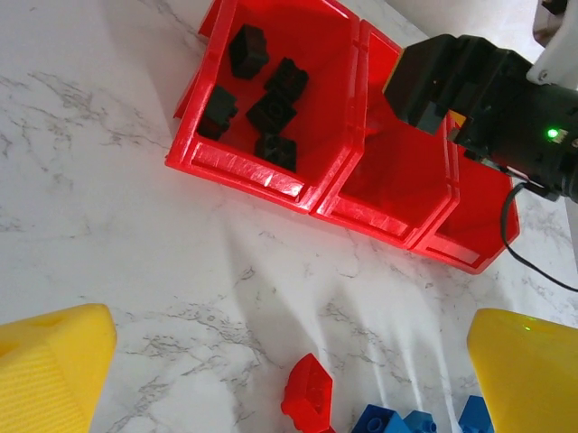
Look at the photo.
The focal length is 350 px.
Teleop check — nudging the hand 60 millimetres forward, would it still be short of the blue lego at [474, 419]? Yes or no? yes
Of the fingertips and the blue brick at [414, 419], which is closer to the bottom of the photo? the blue brick at [414, 419]
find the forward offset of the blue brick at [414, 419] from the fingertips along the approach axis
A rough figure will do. ~5 inches
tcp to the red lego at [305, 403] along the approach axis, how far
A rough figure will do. ~3 inches
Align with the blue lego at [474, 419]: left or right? right
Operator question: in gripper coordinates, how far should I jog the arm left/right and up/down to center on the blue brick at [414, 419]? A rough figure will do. 4 inches to the right / 10 inches down
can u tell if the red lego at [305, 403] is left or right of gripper right
